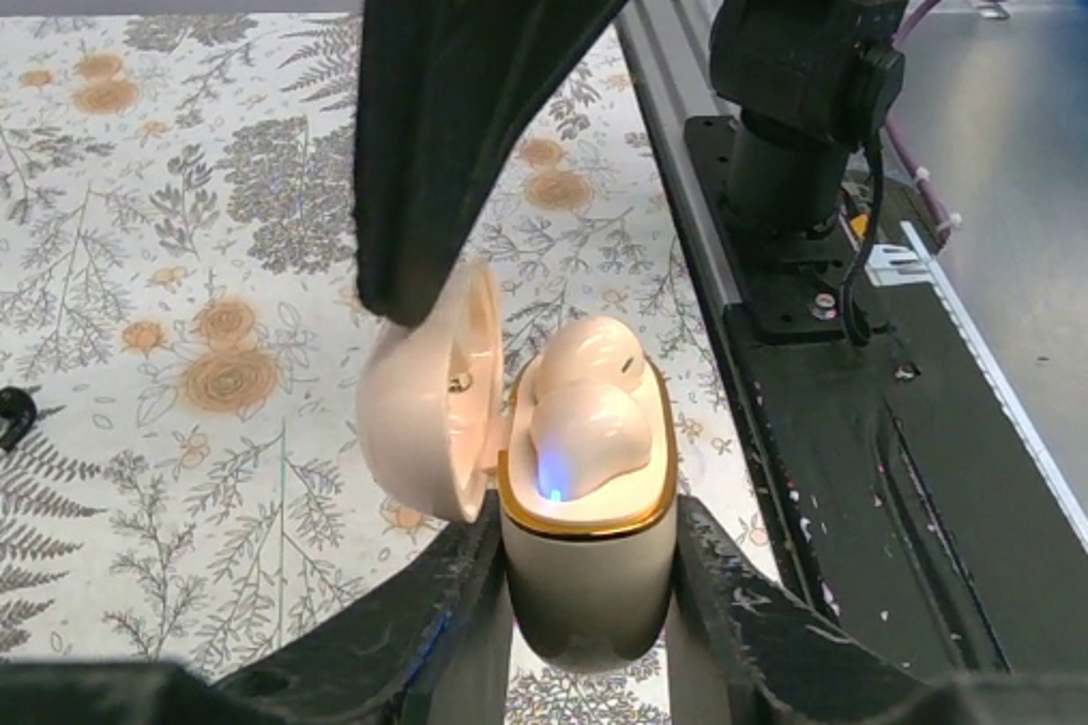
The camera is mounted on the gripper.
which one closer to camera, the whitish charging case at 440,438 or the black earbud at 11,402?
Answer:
whitish charging case
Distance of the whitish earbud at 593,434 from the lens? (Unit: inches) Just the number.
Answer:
4.4
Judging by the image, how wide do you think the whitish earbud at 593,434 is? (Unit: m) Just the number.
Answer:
0.014
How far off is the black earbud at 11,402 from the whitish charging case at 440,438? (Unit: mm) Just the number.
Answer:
382
